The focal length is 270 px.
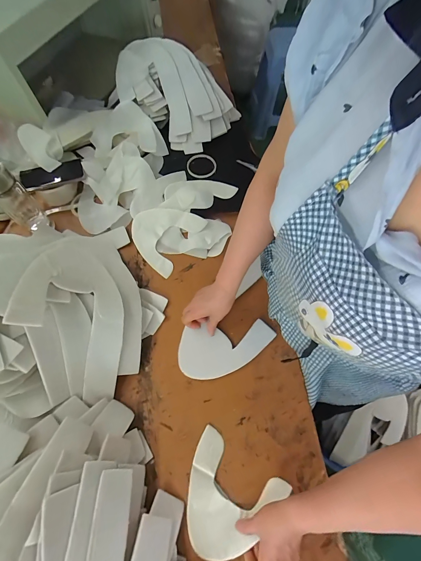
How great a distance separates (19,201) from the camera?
2.271 feet

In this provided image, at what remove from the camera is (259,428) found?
53.1cm

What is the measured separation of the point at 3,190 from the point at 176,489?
0.675 m

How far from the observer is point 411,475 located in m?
0.325

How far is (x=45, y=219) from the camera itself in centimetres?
69.7

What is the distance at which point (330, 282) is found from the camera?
9.57 inches

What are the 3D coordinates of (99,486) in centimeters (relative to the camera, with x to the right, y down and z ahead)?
(-17.1, 31.9, 41.2)

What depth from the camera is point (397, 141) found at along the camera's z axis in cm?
17.8

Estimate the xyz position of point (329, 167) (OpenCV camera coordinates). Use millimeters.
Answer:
(105, -100, 236)

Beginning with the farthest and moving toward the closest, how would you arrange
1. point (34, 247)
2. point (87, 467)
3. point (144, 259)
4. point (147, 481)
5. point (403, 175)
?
point (144, 259) → point (34, 247) → point (147, 481) → point (87, 467) → point (403, 175)

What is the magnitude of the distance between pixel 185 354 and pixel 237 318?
144 mm

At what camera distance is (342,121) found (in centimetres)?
22.1

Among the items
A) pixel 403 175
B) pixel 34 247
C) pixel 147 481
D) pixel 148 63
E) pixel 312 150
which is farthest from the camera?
pixel 148 63

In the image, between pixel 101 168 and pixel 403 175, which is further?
pixel 101 168

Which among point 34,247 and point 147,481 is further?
point 34,247

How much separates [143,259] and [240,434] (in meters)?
0.449

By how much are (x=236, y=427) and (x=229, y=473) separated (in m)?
0.079

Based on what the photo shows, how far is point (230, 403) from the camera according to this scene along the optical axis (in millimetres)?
547

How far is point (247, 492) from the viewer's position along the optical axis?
1.615 ft

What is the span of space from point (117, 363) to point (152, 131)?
0.628 metres

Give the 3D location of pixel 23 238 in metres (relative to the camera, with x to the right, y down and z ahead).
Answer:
(-0.420, -0.094, 0.597)

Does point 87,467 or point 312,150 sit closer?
point 312,150

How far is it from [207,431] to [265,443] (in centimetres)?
11.6
